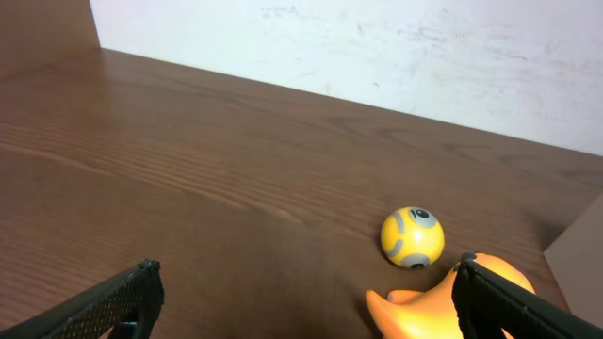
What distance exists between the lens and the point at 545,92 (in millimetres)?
535

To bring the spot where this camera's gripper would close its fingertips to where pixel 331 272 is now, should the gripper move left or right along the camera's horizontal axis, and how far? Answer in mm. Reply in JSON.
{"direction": "right", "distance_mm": 27}

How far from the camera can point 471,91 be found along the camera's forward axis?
0.56 metres

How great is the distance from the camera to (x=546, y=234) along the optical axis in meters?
0.37

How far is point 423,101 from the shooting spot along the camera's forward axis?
58.9cm

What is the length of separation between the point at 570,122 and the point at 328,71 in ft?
1.49

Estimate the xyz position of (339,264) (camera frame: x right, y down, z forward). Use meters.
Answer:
(0.035, 0.091, 0.296)

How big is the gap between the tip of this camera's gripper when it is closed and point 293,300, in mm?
181

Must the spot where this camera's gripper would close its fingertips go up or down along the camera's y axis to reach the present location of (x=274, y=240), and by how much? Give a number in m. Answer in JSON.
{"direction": "down", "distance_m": 0.037}

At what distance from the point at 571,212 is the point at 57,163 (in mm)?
666

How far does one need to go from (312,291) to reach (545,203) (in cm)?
37.2

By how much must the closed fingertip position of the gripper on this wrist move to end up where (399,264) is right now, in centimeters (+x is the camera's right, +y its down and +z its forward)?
(9.1, 5.5, 19.1)

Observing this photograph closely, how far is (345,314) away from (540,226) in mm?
300

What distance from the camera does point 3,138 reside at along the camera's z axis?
37.8cm

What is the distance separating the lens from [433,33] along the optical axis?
522 millimetres

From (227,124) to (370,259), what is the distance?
0.30 metres

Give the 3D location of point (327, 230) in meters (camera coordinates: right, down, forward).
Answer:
(0.026, 0.065, 0.329)

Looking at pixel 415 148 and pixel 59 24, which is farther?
pixel 59 24

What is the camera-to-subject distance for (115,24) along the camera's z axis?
632mm

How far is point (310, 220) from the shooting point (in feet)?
1.11

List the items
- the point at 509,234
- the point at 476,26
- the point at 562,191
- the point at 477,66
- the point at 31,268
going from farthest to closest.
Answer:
the point at 477,66 > the point at 476,26 > the point at 562,191 > the point at 509,234 > the point at 31,268

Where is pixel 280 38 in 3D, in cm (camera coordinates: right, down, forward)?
(-4.4, -25.0, 57.9)

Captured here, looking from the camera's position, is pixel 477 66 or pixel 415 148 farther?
pixel 477 66

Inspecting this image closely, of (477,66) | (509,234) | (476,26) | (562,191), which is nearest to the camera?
(509,234)

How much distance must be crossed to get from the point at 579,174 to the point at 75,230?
715mm

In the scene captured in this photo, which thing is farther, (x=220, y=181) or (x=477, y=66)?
(x=477, y=66)

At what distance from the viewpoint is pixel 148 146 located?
15.93 inches
